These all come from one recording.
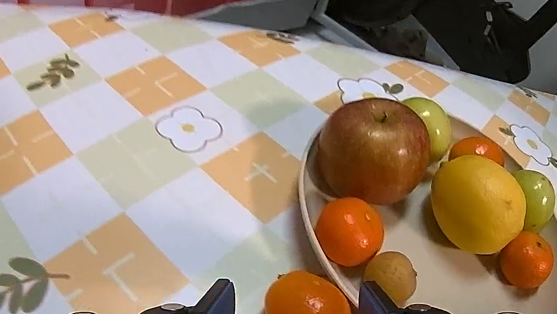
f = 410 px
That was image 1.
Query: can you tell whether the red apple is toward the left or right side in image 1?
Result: right
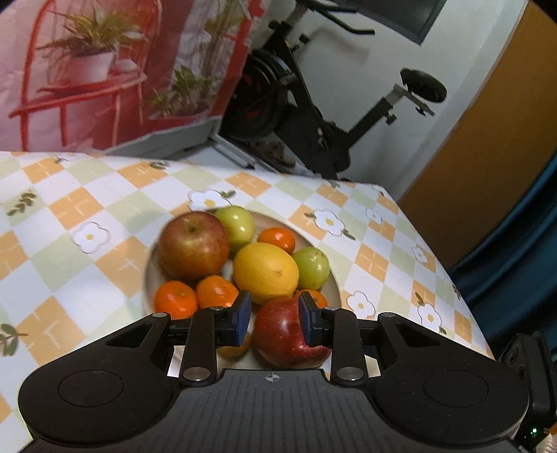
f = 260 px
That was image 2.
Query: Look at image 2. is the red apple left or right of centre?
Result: left
